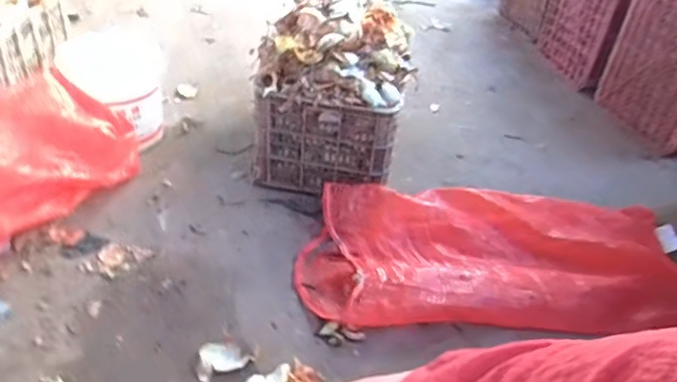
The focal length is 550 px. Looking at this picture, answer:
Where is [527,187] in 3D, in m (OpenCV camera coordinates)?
(0.584, -0.012, 1.731)

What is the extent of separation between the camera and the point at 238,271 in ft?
3.867

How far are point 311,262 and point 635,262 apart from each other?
2.324ft

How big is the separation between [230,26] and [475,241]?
1381mm

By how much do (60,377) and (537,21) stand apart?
7.174 feet

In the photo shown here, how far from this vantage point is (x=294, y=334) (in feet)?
3.461

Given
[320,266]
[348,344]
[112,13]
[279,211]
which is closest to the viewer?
[348,344]

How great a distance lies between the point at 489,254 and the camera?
1298mm

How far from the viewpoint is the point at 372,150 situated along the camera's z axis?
1293 millimetres

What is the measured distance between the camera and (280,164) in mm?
1355

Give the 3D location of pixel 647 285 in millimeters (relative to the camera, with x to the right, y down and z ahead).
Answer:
(650, 198, 1189)

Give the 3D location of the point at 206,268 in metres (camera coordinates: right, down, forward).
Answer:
(-0.287, 0.167, 1.190)

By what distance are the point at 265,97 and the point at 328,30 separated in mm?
216

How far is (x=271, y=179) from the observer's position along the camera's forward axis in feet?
4.492

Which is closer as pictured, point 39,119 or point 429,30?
point 39,119

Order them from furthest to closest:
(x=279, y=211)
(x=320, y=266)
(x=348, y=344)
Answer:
(x=279, y=211) → (x=320, y=266) → (x=348, y=344)

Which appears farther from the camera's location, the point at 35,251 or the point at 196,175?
the point at 196,175

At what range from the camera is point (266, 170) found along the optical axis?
136.9cm

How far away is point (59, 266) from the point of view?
1122 mm

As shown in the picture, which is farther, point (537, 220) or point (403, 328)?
point (537, 220)

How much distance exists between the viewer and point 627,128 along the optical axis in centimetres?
192.0

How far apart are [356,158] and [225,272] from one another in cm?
40.4

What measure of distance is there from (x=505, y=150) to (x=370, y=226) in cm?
64.8
